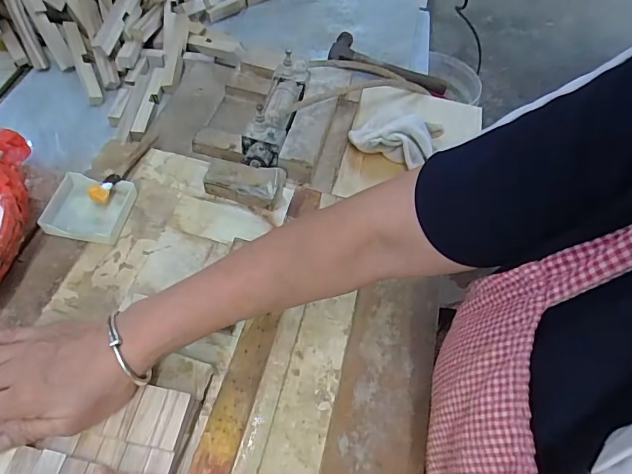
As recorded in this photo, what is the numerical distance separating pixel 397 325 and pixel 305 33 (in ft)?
1.738

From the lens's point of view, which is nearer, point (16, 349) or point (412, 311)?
point (16, 349)

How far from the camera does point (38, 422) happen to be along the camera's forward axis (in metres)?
0.272

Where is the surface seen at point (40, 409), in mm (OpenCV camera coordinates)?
(-182, 114, 268)

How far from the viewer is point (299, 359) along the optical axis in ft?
1.238

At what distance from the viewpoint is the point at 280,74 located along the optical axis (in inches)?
20.97

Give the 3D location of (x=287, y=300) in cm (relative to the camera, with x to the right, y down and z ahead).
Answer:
(-2.1, 4.7, 31.6)

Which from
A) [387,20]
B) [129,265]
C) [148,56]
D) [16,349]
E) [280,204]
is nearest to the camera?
[16,349]

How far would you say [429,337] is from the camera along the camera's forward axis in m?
0.433

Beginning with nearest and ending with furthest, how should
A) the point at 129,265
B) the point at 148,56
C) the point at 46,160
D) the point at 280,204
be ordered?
the point at 129,265 < the point at 280,204 < the point at 46,160 < the point at 148,56

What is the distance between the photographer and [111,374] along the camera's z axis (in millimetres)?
285

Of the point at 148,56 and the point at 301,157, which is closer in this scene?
the point at 301,157

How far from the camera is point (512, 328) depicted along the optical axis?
24.2 centimetres

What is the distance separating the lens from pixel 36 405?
26.6cm

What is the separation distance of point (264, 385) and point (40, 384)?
0.168m

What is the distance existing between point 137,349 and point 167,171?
24.6 centimetres

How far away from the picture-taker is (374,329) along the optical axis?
1.408ft

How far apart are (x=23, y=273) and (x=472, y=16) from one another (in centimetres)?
231.6

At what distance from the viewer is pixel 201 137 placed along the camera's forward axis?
0.496 metres

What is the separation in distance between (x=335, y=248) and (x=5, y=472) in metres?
0.270

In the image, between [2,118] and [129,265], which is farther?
[2,118]

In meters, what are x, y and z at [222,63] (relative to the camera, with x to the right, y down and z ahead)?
(-0.143, -0.264, 0.636)

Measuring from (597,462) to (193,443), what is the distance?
27.0 cm
